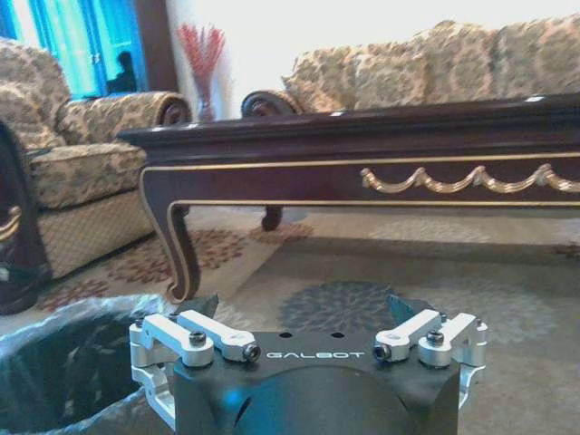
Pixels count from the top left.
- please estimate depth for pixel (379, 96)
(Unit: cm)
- Pixel (379, 96) has a depth from the camera of 220 cm.
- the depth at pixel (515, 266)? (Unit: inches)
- The distance from the camera to pixel (515, 266) is 45 in.
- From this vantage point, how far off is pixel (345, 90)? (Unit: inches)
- From the viewpoint of this photo, pixel (345, 90) is 94 in away.
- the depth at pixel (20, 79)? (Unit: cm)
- The range from the camera to pixel (20, 79) is 164 cm.
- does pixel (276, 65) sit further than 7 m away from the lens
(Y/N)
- N
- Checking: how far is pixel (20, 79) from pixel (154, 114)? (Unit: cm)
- The Euclidean distance from pixel (20, 79) to pixel (154, 114) measures 66 cm.
